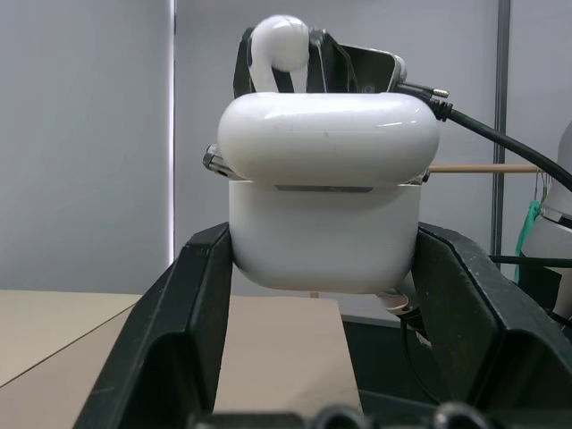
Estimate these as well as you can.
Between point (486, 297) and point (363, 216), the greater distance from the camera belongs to point (363, 216).
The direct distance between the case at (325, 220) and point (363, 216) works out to 9 mm.
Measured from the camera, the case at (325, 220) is 88 mm away.
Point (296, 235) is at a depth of 90 mm.
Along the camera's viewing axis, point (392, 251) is 87 mm out.
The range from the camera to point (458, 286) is 69 mm.
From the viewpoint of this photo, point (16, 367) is 414 mm away.
